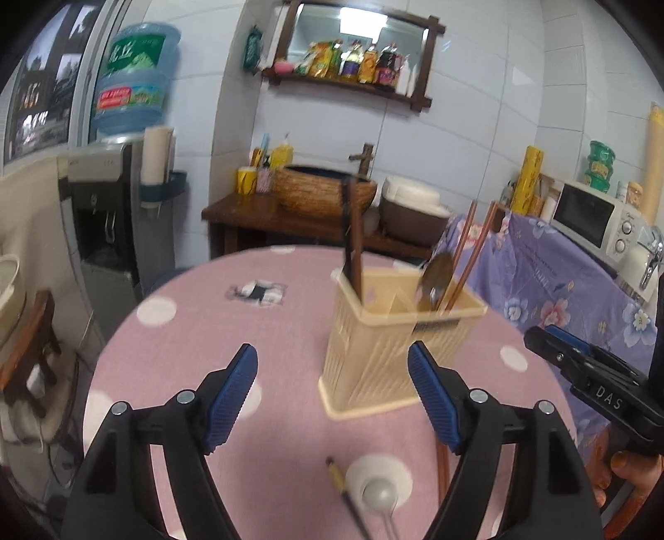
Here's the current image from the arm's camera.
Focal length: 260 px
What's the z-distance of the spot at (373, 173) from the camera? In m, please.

From the viewpoint of this photo, the spot at (373, 173) is 1.124 m away.

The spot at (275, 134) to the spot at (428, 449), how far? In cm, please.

The actual distance between the spot at (275, 134) and the spot at (428, 449) is close to 123.7 cm.

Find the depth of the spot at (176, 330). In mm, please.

The distance between the lens and the spot at (176, 330) is 313 mm.

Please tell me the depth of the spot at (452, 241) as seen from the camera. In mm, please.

Measured from the camera, the spot at (452, 241) is 813 mm away.

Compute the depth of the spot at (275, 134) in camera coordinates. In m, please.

Seen from the camera, the spot at (275, 134) lies at a depth of 1.029 m.

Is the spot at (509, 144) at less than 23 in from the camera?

no

